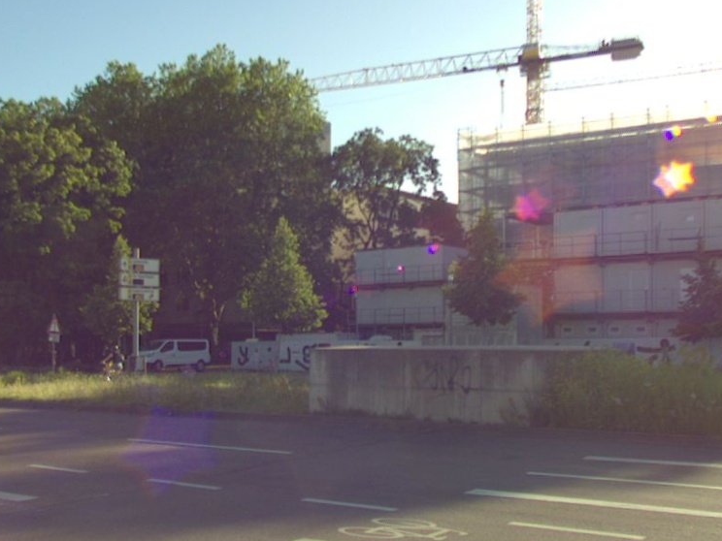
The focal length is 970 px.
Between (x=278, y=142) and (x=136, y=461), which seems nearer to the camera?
(x=136, y=461)

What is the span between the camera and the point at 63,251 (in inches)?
2811

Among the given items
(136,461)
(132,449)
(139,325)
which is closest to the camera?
(136,461)

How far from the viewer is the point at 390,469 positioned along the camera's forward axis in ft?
32.9

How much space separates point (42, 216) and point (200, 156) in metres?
19.4

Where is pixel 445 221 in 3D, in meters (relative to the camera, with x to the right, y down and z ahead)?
(6.74, -3.89, 81.08)

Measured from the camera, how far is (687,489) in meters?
8.64

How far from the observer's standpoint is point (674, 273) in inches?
1960

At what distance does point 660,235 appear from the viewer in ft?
165

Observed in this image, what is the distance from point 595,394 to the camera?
13.5 metres

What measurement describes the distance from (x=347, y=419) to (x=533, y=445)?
12.0ft

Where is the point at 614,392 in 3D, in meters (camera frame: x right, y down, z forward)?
(3.37, 1.60, 13.43)

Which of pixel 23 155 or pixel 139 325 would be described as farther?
pixel 23 155

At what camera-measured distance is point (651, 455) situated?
36.1ft

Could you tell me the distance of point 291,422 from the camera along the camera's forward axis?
50.4ft

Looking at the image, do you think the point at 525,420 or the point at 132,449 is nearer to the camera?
the point at 132,449

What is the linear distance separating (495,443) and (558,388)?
221cm

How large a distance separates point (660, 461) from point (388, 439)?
3558 mm

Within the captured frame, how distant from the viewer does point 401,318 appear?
6957cm

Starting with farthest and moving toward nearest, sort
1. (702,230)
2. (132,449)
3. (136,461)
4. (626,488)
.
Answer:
(702,230) > (132,449) > (136,461) > (626,488)

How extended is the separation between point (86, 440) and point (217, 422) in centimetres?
298

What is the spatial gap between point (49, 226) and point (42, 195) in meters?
7.30

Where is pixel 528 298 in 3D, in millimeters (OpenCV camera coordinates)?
(5483, 919, 33186)
